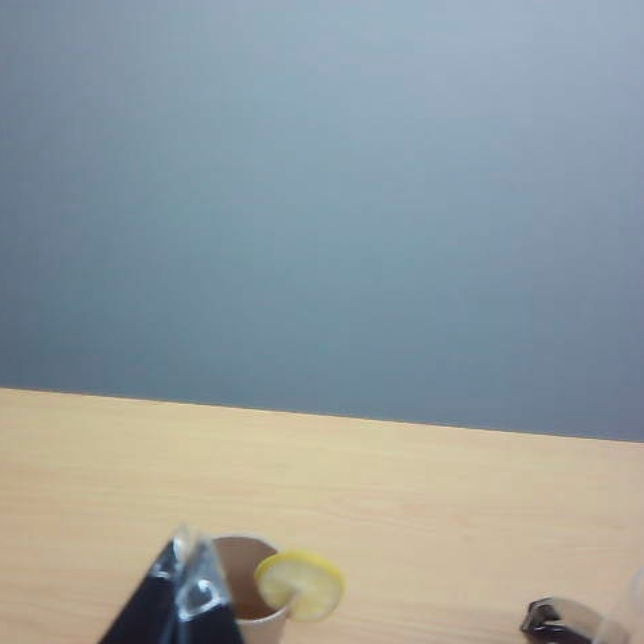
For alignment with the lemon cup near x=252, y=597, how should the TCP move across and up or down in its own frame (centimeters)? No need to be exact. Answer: Right by 1 cm / down by 28 cm
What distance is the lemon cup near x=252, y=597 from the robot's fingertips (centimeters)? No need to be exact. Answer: Around 35 cm
